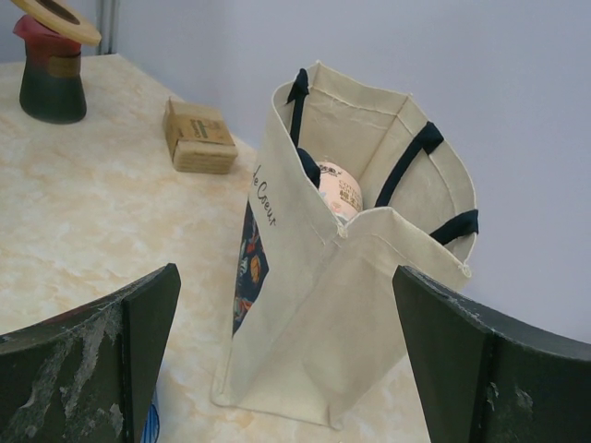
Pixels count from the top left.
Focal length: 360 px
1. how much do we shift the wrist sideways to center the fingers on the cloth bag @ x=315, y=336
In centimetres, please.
Right by 2.3 cm
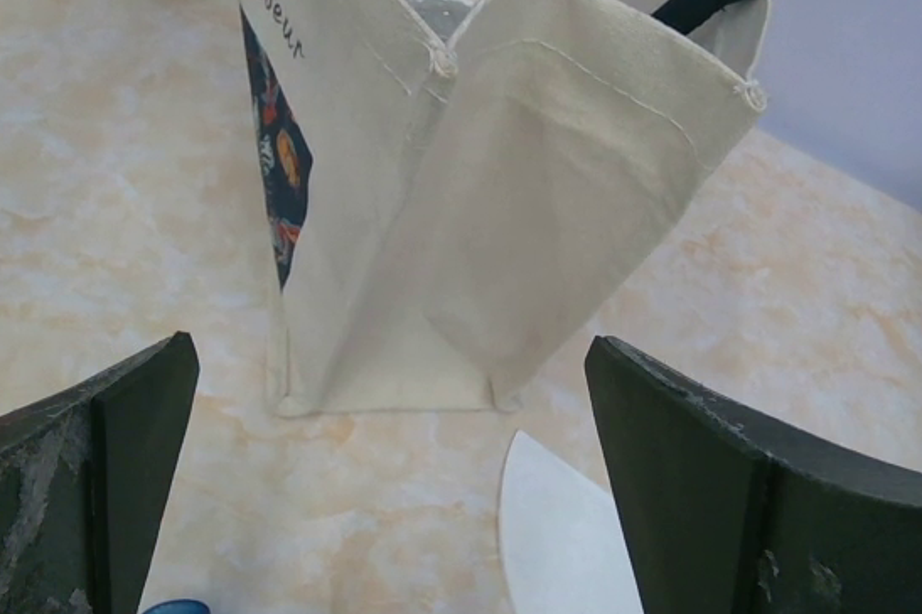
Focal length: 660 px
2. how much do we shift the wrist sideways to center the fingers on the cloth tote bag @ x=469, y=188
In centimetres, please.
Right by 2.9 cm
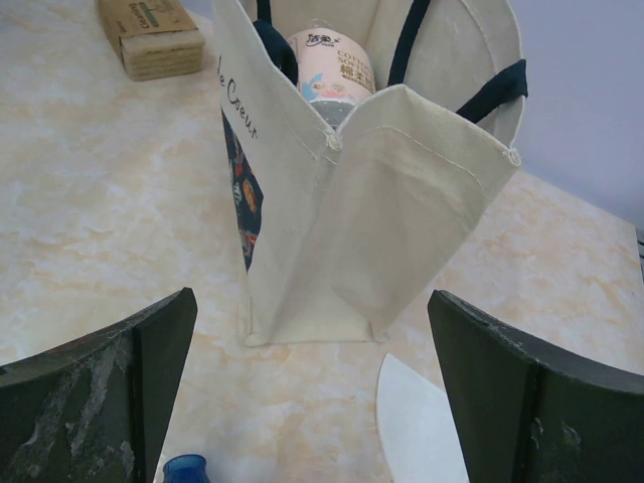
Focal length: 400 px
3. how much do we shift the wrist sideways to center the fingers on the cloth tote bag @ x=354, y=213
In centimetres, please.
Right by 2.7 cm
